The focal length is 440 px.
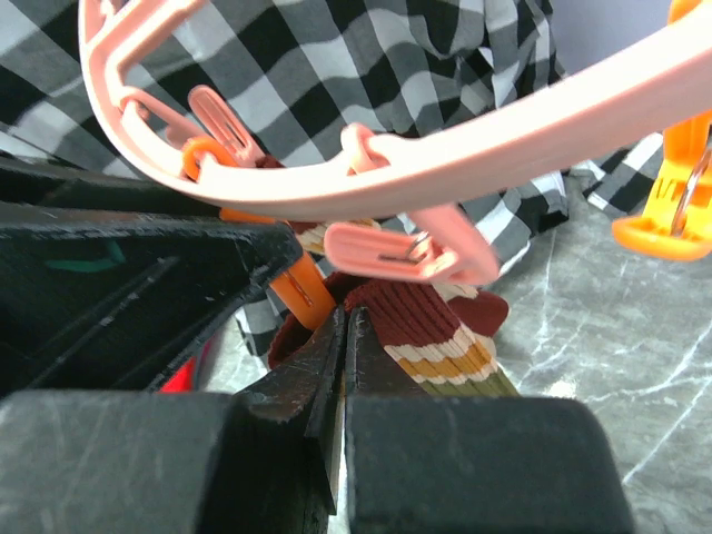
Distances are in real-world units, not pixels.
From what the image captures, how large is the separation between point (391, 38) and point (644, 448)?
405 mm

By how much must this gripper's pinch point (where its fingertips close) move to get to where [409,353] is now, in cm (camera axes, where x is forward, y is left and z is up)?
(2.2, -2.3, -1.6)

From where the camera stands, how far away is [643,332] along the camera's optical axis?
367 millimetres

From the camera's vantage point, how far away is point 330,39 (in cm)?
36.6

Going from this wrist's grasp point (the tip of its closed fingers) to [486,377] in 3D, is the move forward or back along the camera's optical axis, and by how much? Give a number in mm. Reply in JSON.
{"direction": "forward", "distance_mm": 34}

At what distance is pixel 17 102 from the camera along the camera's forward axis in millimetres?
325

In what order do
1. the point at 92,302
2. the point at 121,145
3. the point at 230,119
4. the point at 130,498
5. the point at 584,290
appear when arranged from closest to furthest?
the point at 130,498
the point at 92,302
the point at 121,145
the point at 230,119
the point at 584,290

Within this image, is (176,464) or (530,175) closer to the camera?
(176,464)

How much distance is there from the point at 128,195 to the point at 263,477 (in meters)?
0.117

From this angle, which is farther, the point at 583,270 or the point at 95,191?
the point at 583,270

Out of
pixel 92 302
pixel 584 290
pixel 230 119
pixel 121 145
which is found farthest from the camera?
pixel 584 290

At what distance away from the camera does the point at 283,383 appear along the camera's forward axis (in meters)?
0.083

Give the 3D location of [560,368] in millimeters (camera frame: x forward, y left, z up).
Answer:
(391, -176, -94)

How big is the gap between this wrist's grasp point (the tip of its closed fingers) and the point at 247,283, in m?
0.037

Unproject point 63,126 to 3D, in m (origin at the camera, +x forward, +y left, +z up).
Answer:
(0.351, 0.244, 0.113)

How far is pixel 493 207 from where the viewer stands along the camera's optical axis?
1.553ft

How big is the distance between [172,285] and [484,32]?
0.382 meters

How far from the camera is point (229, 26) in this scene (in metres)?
0.337

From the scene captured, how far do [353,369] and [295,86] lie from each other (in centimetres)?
36.3

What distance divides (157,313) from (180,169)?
4.1 centimetres

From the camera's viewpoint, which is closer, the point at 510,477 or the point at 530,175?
the point at 510,477

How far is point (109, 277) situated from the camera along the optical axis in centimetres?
11.2

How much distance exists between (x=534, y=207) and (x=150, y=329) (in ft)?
1.224

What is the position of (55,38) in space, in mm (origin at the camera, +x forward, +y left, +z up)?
(300, 214, 157)

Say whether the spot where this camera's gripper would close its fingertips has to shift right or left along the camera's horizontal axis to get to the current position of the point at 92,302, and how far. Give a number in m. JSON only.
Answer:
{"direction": "left", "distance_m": 0.065}

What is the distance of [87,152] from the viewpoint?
370mm

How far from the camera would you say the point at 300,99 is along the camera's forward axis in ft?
1.340
